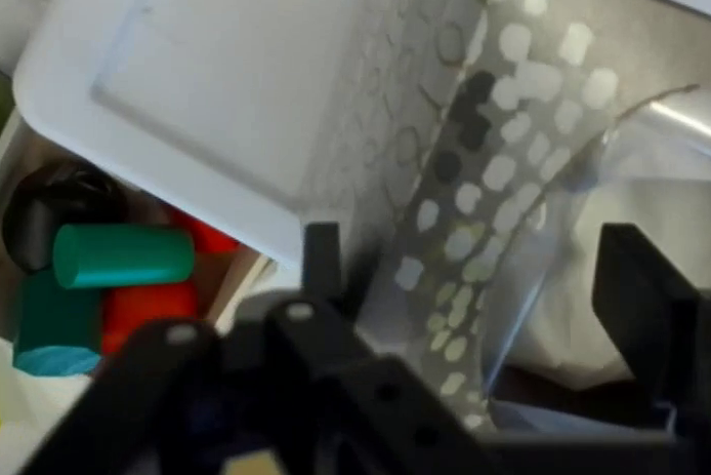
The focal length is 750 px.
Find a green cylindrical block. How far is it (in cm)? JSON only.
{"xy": [113, 254], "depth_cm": 34.6}
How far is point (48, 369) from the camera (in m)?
0.355
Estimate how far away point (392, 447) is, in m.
0.085
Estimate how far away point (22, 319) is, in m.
0.347
